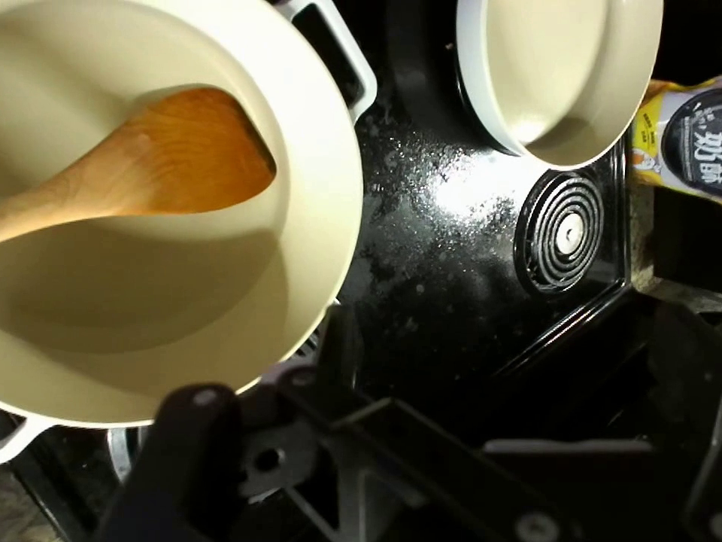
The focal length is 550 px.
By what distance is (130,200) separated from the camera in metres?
0.34

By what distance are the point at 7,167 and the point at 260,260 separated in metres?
0.16

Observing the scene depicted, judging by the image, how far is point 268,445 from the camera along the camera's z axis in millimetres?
114

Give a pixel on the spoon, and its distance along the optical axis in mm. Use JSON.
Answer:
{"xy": [167, 162], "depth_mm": 359}

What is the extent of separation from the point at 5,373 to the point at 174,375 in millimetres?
92

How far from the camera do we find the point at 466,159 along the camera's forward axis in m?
0.57

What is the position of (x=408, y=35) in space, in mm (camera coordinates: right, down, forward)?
(43, -211, 494)

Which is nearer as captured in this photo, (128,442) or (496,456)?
(496,456)

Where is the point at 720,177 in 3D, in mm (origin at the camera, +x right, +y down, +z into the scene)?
(467, -122, 685)

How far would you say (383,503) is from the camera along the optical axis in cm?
9.8

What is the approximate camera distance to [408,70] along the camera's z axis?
19.83 inches

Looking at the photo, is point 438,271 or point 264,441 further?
point 438,271

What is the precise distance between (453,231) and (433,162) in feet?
0.27

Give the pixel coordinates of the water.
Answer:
(145, 278)

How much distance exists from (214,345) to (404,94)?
282 millimetres

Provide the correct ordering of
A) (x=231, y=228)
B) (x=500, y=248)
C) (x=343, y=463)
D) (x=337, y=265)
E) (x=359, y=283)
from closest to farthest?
(x=343, y=463) < (x=337, y=265) < (x=231, y=228) < (x=359, y=283) < (x=500, y=248)

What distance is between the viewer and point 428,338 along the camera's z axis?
23.92 inches

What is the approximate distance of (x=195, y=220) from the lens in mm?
420

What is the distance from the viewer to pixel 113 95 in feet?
1.20
